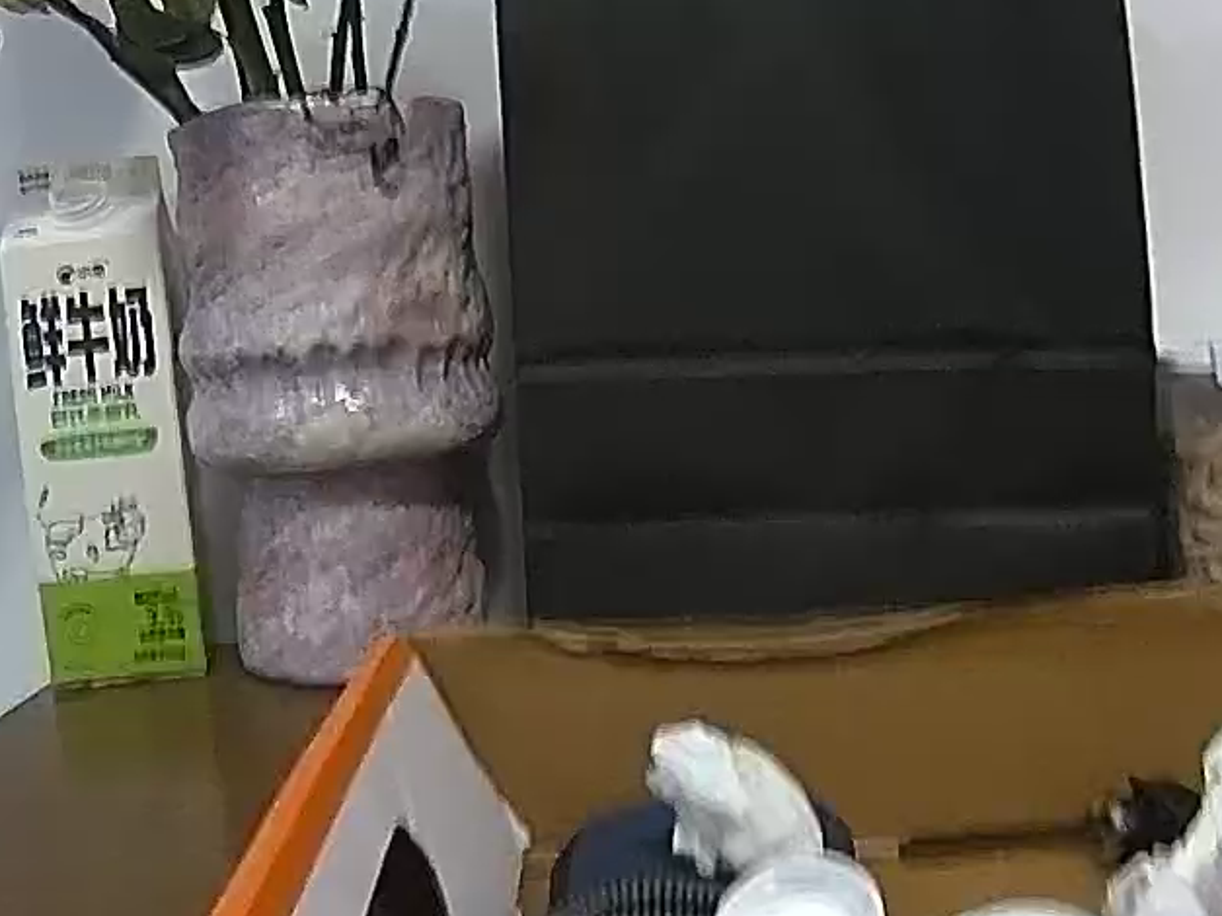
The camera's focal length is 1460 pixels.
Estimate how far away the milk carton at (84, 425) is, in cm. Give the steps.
Physical size: about 7.3 cm
Endpoints: (19, 432), (178, 416)
Size in the image = sqrt((178 - 19)^2 + (432 - 416)^2) = 160 px
Distance from the camera = focal length * physical size / size in the image = 1460 * 7.3 / 160 = 66.6 cm
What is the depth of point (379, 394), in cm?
58.4
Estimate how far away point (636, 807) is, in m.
0.369
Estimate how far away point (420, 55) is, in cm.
66.1
